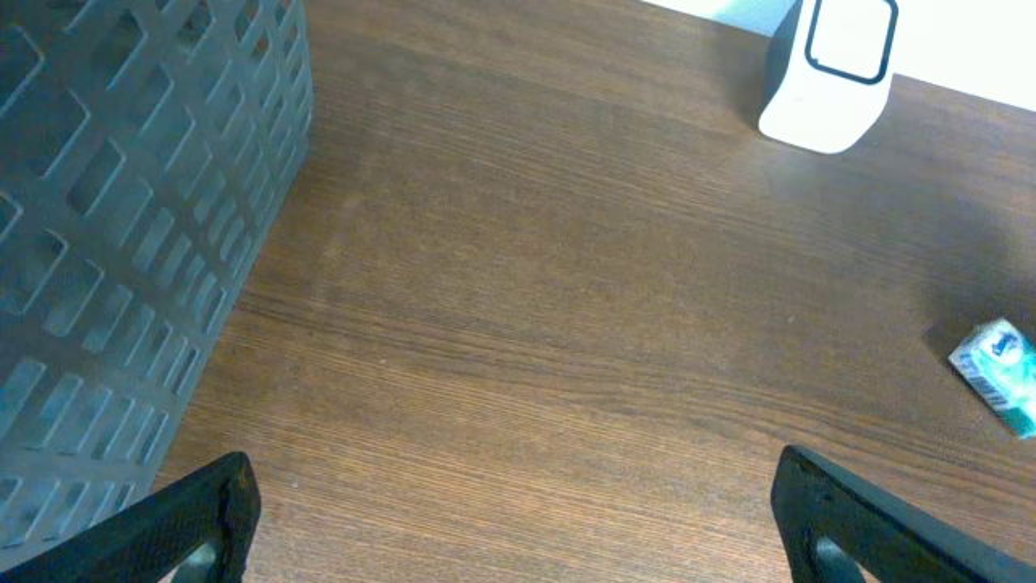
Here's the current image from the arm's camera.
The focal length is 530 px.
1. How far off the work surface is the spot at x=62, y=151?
21.2 cm.
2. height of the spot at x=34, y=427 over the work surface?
15.2 cm.
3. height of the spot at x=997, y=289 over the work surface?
0.0 cm.
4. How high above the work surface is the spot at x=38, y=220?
20.5 cm.
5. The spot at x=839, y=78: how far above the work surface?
6.6 cm.
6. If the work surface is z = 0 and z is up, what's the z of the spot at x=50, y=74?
23.1 cm.
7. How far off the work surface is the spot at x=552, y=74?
0.0 cm.
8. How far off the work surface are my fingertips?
25.9 cm.
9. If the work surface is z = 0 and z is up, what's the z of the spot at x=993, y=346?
3.1 cm.
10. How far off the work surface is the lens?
35.9 cm.
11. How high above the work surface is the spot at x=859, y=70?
6.9 cm.
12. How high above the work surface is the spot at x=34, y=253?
19.8 cm.
